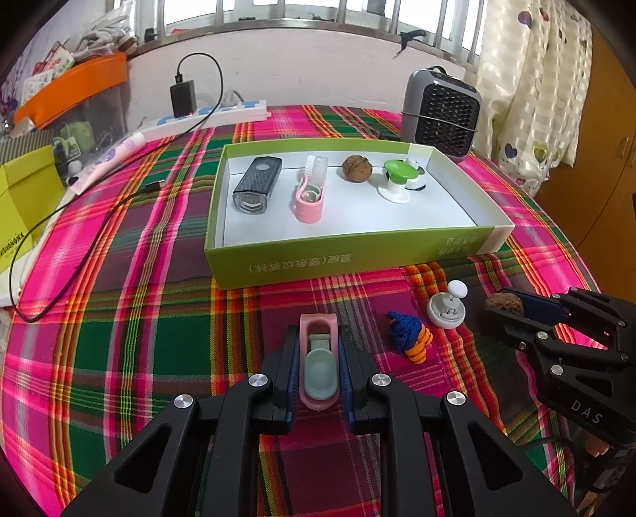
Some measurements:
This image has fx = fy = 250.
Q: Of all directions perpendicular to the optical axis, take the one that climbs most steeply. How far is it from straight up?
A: ~48°
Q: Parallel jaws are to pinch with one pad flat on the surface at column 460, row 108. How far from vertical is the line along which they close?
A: ~87°
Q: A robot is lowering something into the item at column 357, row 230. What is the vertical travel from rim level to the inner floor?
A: ~1.4 in
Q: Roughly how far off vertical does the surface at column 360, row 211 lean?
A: ~88°
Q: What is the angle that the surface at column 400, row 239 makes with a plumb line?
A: ~2°
